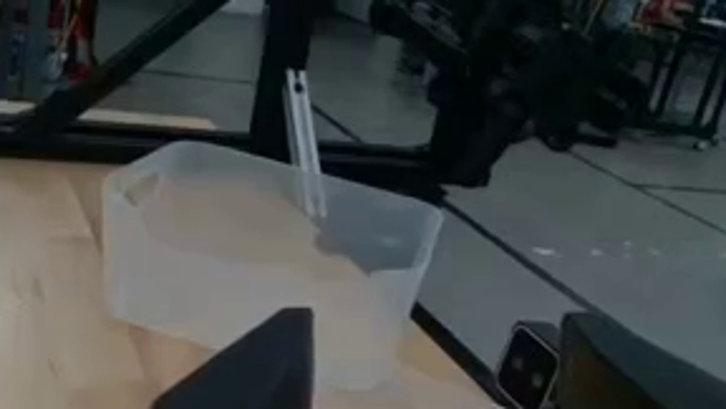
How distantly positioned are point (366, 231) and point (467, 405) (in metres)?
0.148

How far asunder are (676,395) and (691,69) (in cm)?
483.1

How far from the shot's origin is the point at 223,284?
469 mm

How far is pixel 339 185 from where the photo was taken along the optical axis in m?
0.574

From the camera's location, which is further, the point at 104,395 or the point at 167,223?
the point at 167,223

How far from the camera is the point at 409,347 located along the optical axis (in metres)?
0.541

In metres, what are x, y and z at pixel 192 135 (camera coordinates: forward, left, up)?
(0.815, 0.169, 0.069)

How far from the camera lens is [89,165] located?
733mm

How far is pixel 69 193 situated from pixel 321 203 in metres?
0.223

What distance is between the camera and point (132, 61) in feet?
2.349

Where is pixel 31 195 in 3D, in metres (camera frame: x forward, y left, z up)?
(0.637, 0.258, 0.007)

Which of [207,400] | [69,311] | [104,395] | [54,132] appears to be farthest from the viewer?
[54,132]

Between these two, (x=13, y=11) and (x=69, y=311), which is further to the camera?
(x=13, y=11)

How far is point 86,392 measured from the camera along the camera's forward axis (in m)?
0.416

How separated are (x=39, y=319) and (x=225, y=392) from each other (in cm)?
43.3

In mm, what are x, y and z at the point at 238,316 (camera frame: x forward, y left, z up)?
(474, 72, -65)

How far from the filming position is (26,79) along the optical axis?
9.982 ft

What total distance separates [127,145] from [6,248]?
0.211 m

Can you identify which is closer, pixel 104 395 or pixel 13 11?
pixel 104 395

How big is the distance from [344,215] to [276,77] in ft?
0.805

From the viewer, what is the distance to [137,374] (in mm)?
442

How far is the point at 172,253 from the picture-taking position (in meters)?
0.469

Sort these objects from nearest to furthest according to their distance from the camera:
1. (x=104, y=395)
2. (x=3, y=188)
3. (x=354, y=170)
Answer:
1. (x=104, y=395)
2. (x=3, y=188)
3. (x=354, y=170)
